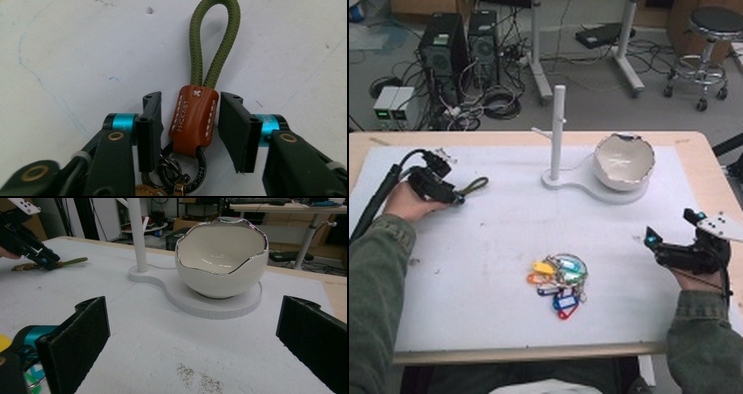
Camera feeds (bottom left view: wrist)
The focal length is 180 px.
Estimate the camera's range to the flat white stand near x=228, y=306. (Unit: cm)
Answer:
26.2 centimeters
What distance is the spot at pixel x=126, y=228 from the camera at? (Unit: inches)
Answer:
98.1 inches
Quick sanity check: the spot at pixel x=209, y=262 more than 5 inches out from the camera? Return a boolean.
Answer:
True
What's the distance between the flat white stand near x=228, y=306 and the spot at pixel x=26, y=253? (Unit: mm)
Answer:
404 millimeters
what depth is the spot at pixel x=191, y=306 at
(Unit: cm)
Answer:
26.5 centimeters
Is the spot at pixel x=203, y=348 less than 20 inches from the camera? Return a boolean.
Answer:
True
